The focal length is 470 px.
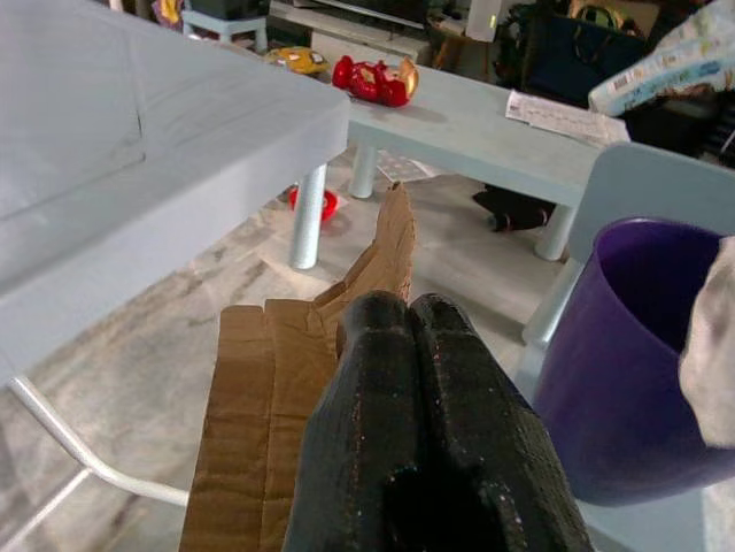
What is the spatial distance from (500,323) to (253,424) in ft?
3.949

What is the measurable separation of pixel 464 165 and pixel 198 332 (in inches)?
27.84

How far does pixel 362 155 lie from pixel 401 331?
1498 millimetres

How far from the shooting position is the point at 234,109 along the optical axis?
336 millimetres

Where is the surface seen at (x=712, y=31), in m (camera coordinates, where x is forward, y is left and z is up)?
(1.306, -0.955, 0.682)

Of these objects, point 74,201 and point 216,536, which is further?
point 74,201

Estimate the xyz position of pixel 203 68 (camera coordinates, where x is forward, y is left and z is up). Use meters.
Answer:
(0.385, 0.140, 0.171)

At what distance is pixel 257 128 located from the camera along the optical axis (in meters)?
0.318

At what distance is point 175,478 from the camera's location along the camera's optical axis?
0.841 meters

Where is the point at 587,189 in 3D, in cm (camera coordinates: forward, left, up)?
(68.3, -31.7, 12.6)

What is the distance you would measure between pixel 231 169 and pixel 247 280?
994 mm

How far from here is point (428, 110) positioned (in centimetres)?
108.2

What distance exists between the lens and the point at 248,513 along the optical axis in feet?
0.345

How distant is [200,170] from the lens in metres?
0.273

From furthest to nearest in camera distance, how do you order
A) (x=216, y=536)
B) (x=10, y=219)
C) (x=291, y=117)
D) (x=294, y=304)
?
(x=291, y=117), (x=10, y=219), (x=294, y=304), (x=216, y=536)

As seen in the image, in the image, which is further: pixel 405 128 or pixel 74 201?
pixel 405 128

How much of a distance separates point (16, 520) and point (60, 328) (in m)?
0.807

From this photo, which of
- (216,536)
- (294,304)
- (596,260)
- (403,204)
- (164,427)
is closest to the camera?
(216,536)

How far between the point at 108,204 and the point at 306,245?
99.9 cm

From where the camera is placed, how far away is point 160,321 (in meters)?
1.090

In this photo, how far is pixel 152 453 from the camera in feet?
2.847

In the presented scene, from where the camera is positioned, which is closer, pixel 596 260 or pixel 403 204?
pixel 403 204

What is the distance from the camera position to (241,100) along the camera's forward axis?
348 mm
